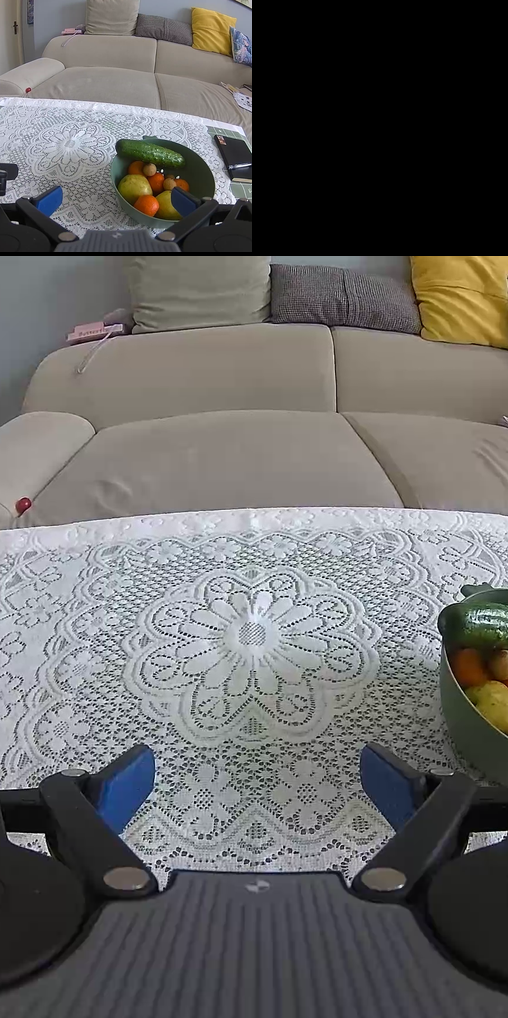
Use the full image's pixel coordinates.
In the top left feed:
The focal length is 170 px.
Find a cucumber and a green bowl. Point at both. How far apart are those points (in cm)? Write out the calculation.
Cucumber: pixel (150, 153), depth ≈ 31.7 cm
Green bowl: pixel (198, 173), depth ≈ 32.4 cm
Offset in the image plane ≈ 11.6 cm
Depth offset = 32.4 − 31.7 = 0.7 cm
Straight-line distance = √(offset in the image plane² + depth offset²) = √(11.6² + 0.7²) = 11.6 cm
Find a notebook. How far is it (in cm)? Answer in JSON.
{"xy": [236, 158], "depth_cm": 43.0}
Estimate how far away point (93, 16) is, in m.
1.111
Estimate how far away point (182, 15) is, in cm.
106.6
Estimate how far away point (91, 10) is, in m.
1.078
